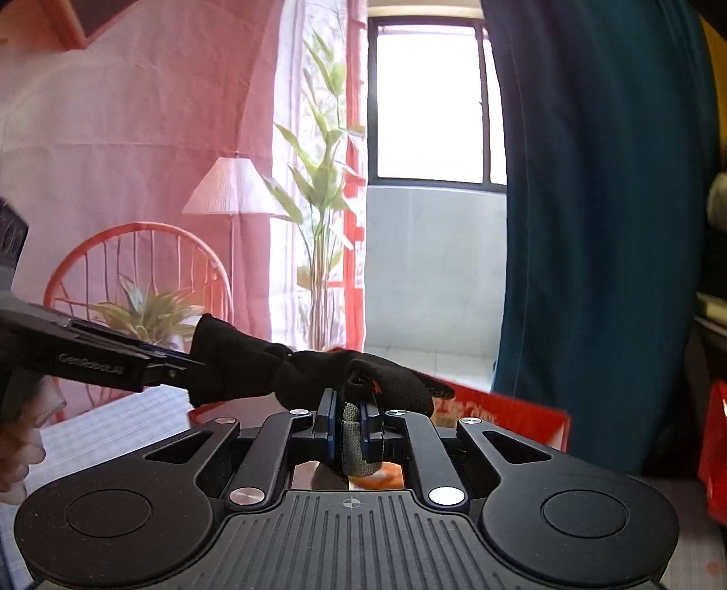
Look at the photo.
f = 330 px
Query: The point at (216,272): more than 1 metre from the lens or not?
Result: nope
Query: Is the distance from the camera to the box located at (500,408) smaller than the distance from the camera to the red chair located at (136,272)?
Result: yep
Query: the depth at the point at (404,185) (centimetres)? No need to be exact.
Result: Approximately 197 centimetres.
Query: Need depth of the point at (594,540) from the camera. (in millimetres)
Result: The camera is 36 millimetres from the point at (594,540).
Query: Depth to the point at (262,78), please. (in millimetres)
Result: Somewhere near 617 millimetres.
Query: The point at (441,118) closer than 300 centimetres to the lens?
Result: yep
